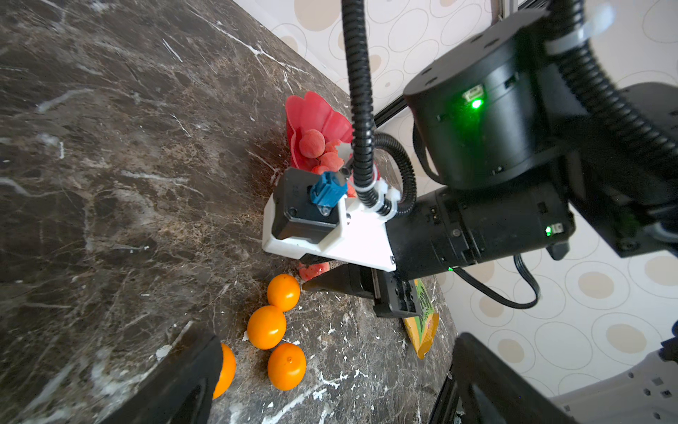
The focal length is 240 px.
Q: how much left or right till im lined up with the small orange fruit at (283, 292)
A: Something like 4.9 cm left.
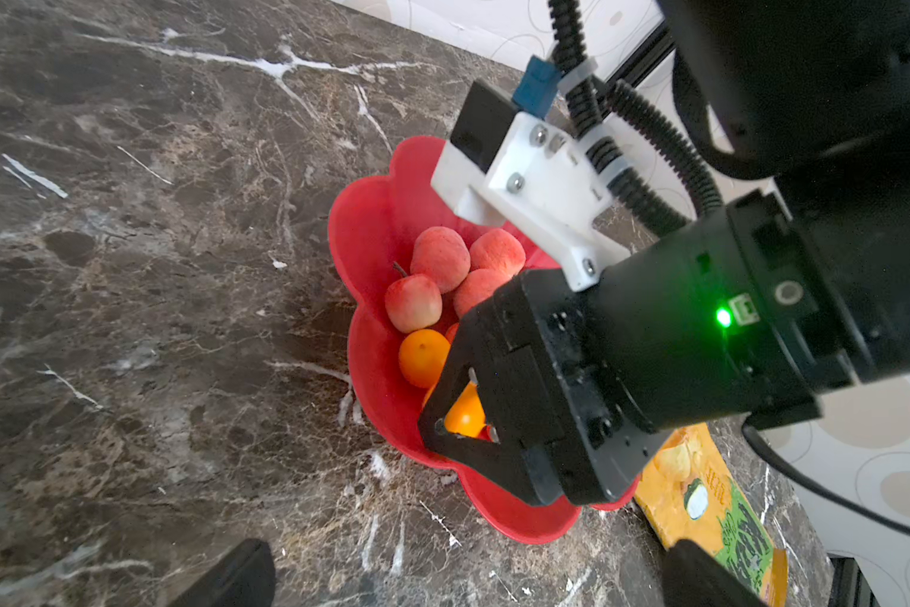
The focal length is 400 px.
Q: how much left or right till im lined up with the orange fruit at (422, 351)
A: Something like 2.5 cm left.
